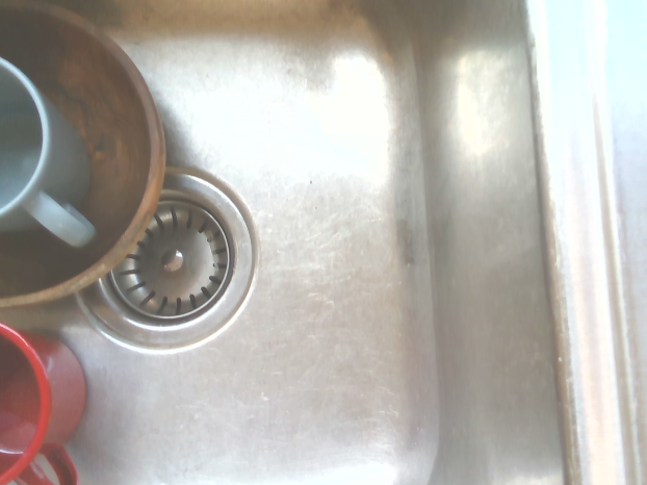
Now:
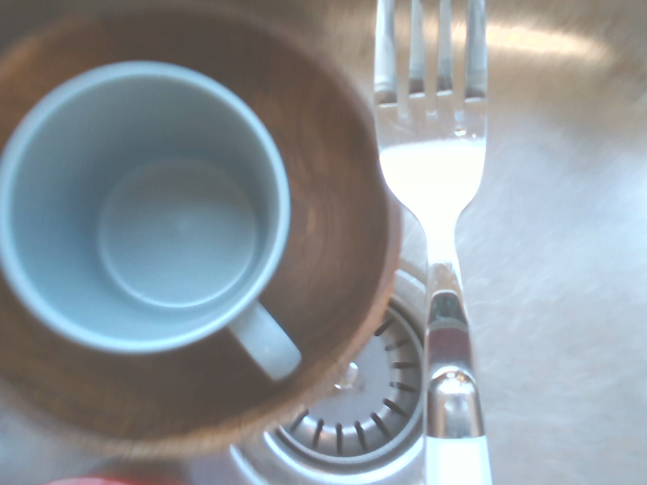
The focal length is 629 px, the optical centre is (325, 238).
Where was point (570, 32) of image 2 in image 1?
out of view
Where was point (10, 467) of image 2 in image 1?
out of view
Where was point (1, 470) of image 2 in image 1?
out of view
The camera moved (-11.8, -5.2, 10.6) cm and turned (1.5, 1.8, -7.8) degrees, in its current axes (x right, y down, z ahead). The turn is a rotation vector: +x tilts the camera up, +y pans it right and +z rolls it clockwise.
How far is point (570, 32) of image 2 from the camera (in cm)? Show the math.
Match in image 1: out of view, so can't triangulate
Depth by eye ≈ 28.5 cm
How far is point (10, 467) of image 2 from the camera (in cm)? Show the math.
Match in image 1: out of view, so can't triangulate
Depth by eye ≈ 24.2 cm
